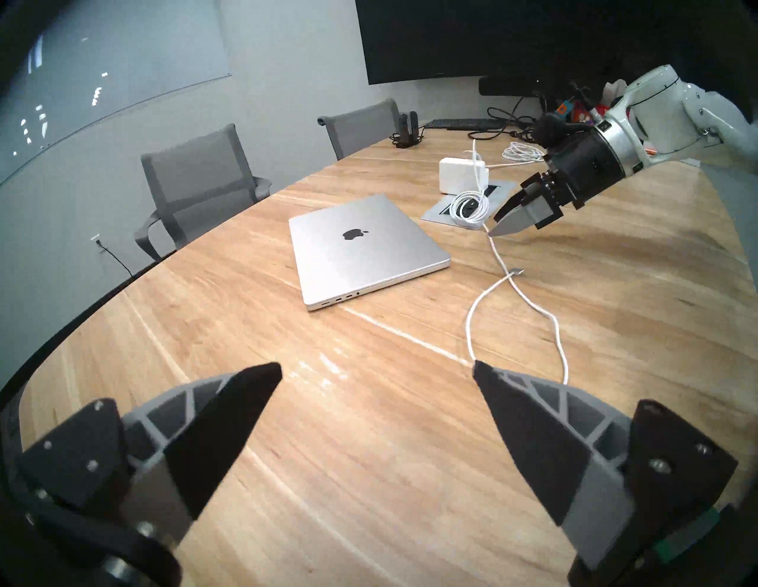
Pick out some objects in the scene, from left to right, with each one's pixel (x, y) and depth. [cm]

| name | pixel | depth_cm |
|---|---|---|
| gray mesh chair | [196, 185] | 122.0 |
| silver laptop | [343, 252] | 47.5 |
| gray mesh chair | [349, 133] | 110.6 |
| white power adapter | [457, 176] | 59.2 |
| black keyboard | [482, 124] | 110.4 |
| white charging cable | [517, 153] | 78.1 |

